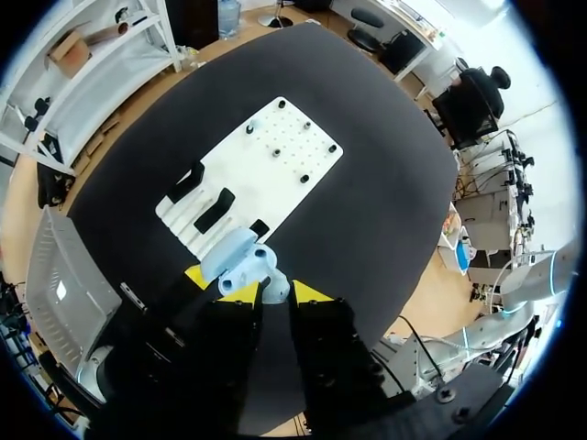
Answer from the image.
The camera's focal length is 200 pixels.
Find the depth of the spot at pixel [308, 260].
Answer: roughly 0.30 m
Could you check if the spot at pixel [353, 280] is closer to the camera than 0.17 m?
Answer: no
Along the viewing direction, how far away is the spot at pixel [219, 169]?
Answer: roughly 0.28 m
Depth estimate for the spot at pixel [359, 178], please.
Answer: roughly 0.33 m
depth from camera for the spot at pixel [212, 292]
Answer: roughly 0.26 m
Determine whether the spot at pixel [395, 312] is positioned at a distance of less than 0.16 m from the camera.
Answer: no
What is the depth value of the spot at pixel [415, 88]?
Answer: roughly 1.45 m
